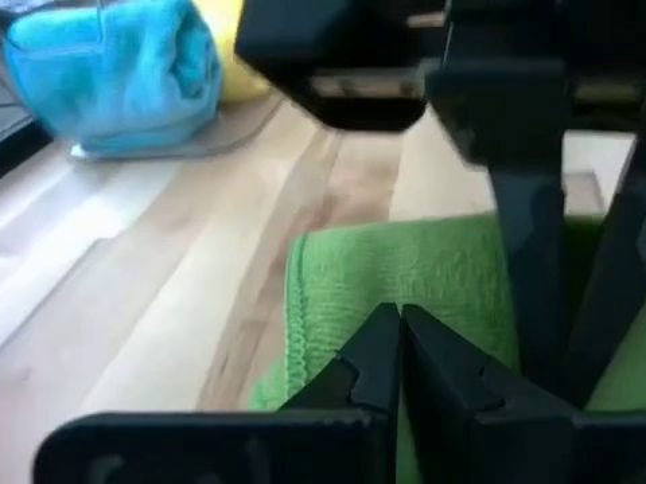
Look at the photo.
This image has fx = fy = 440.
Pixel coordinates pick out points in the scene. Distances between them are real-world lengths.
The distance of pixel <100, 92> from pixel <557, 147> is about 10.0 in.
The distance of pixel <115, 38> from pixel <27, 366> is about 6.9 in.
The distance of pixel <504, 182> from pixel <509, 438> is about 2.4 in.
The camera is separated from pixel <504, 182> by 3.6 in.
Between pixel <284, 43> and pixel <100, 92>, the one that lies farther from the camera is pixel <100, 92>.
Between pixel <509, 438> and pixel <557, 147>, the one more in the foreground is pixel <509, 438>.
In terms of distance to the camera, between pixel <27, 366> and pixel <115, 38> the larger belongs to pixel <115, 38>.
